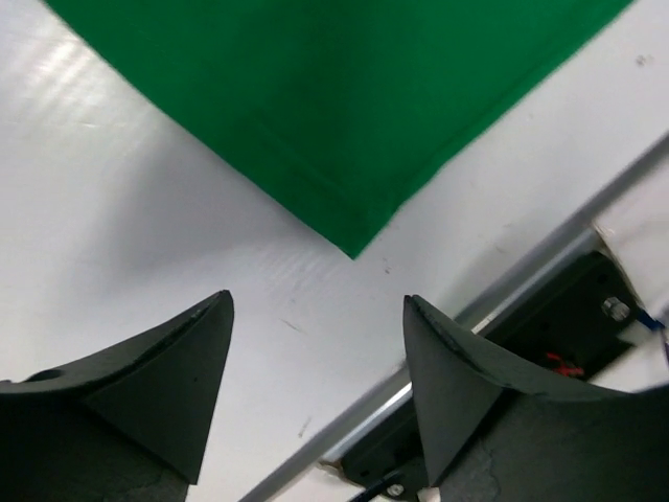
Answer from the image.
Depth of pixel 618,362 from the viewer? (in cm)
26.8
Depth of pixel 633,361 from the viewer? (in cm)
27.3
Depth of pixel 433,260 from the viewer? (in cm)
20.2
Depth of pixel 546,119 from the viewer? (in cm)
18.0
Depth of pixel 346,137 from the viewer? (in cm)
16.1
